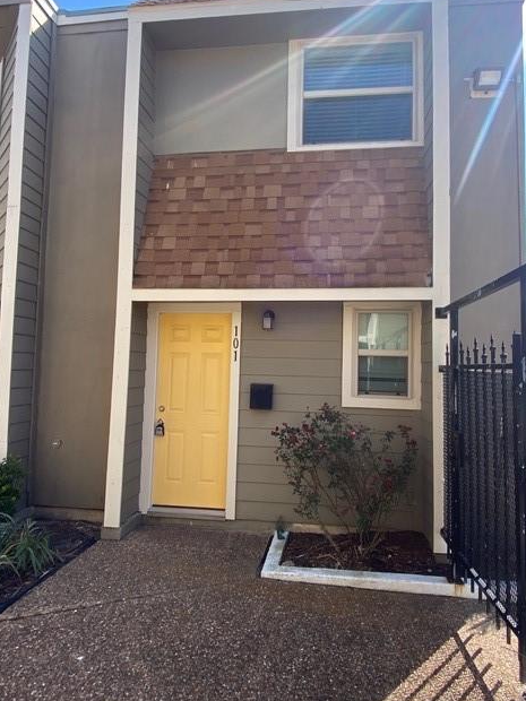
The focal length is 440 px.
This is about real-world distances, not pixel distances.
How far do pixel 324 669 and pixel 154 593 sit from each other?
1.41m

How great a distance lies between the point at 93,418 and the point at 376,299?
325 centimetres

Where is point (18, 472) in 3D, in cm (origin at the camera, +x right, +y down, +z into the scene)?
(-238, 118, 433)

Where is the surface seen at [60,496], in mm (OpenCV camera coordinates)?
(-2203, 1594, 4845)

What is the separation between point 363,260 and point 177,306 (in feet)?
6.62

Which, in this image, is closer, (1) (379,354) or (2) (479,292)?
(2) (479,292)

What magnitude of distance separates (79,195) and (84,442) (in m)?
2.78

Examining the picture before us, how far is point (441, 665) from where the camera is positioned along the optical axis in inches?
100

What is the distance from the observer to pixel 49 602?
125 inches

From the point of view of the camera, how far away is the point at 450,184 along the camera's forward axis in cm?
428

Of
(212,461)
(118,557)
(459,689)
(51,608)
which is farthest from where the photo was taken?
(212,461)

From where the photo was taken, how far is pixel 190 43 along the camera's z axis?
491 centimetres

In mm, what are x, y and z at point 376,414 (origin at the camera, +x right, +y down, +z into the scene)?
(1140, 643, 4466)

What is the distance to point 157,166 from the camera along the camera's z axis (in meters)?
4.91

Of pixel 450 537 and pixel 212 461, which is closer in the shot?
pixel 450 537

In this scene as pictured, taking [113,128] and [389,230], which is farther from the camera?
[113,128]

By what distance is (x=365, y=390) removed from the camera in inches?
180

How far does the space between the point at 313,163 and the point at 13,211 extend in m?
3.18

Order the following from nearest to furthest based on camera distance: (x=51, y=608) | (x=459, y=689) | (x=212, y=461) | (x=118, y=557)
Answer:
(x=459, y=689) < (x=51, y=608) < (x=118, y=557) < (x=212, y=461)

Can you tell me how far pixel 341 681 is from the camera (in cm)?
240

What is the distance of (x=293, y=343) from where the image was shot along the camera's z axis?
4.64 m

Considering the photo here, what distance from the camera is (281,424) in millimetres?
4595

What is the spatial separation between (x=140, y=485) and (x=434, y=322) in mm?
3386
